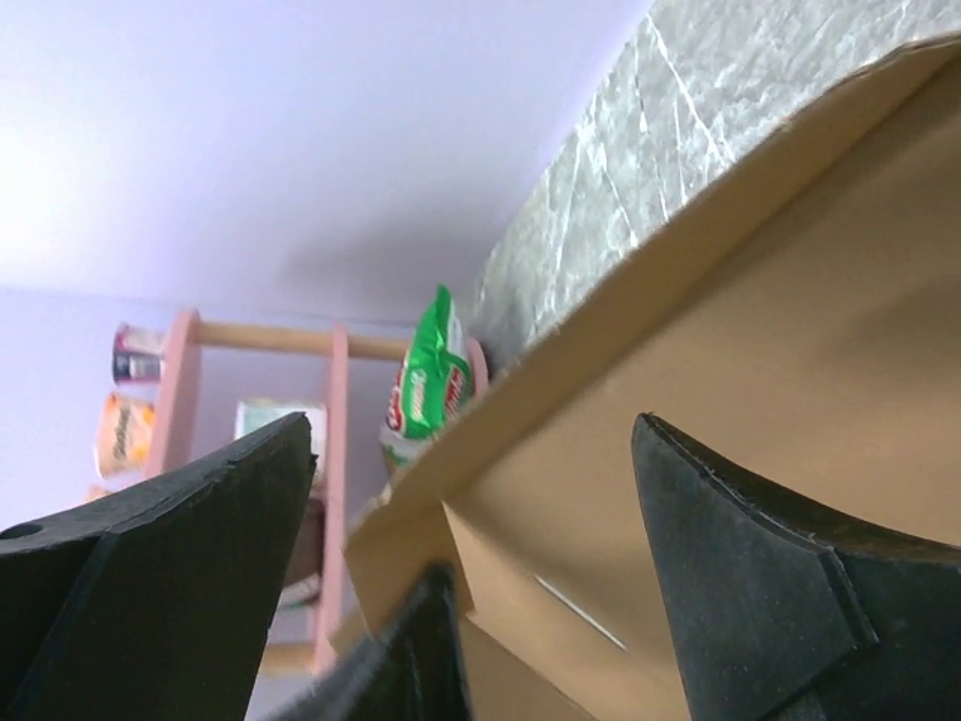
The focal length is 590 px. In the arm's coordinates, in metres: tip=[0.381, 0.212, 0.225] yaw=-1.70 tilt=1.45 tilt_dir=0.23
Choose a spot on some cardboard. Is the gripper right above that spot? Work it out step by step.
Cardboard: at (786, 322)
Where the gripper would land: right of the image
Gap right in the image ≈ -0.002 m
Gap up in the image ≈ 0.044 m
Image right, in the arm's axes = (cos(yaw), sin(yaw)) = (cos(-1.70), sin(-1.70)) = (-0.129, -0.992)
Image up, in the arm's axes = (-sin(yaw), cos(yaw)) = (0.992, -0.129)
Move = gap right × image right + gap up × image up = -0.002 × (-0.129, -0.992) + 0.044 × (0.992, -0.129) = (0.044, -0.004) m
New position = tip + move = (0.381, 0.212) + (0.044, -0.004) = (0.425, 0.208) m
Distance to move = √(0.044² + (-0.004)²) = 0.044 m
Lined up (within 0.02 m)? 0.044 ≥ 0.02, so no
